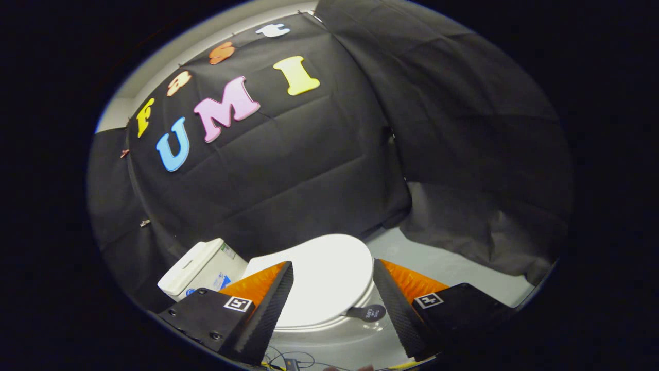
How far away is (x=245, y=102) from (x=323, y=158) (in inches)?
22.52

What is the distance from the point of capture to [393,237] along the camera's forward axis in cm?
113.4

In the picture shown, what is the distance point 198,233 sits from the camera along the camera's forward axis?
2.727 feet

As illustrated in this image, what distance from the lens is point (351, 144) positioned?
86.1 cm

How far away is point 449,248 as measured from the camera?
2.538ft

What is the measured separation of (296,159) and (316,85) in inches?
18.90

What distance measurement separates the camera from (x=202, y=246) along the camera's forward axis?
51.9 centimetres

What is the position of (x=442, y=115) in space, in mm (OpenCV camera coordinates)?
(433, -334, 491)

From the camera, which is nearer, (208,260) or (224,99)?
(208,260)

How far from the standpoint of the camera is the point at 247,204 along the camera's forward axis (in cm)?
85.1

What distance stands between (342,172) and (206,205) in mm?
873

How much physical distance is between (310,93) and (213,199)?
0.878 metres

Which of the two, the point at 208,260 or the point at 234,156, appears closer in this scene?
the point at 208,260

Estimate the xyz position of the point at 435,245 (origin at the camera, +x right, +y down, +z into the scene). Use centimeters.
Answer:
(66.2, 42.5, 86.8)

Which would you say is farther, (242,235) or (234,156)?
(242,235)

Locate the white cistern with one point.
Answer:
[200,267]

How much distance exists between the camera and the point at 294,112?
2.448 ft

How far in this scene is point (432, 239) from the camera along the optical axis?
90.7 centimetres
